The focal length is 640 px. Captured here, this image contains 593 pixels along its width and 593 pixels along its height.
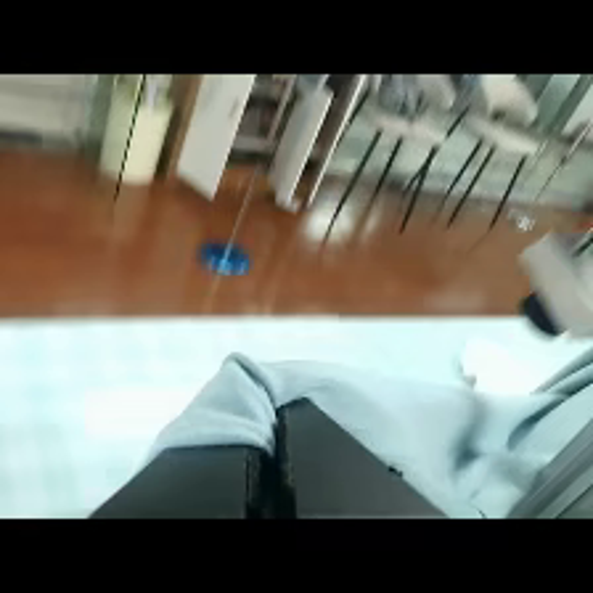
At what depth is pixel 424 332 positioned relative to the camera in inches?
54.69

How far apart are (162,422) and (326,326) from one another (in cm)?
45.5

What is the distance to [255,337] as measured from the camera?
1.161 metres

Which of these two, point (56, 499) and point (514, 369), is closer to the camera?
point (56, 499)

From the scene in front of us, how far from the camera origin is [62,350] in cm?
96.8

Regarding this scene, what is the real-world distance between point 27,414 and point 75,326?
0.202 metres

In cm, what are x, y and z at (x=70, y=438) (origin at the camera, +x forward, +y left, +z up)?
(84.7, 27.5, -17.5)

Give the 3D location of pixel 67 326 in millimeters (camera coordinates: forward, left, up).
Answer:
(1015, 333, -32)

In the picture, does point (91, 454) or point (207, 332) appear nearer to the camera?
point (91, 454)

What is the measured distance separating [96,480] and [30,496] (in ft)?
0.269

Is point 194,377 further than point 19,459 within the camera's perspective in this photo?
Yes

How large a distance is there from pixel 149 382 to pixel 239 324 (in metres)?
0.249

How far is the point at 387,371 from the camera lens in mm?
1224

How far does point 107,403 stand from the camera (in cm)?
91.6

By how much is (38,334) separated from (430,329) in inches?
32.47

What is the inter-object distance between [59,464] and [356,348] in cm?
62.8

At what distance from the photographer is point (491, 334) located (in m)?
1.486

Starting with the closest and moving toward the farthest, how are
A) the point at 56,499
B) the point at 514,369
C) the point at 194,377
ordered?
the point at 56,499 → the point at 194,377 → the point at 514,369

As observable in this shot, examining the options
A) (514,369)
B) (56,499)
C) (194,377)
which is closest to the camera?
(56,499)

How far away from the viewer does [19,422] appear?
0.840 meters

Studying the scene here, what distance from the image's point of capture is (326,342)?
1.229 metres

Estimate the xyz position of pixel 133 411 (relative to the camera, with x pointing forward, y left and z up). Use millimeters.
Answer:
(922, 207, -152)

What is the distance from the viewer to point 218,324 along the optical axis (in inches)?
45.46
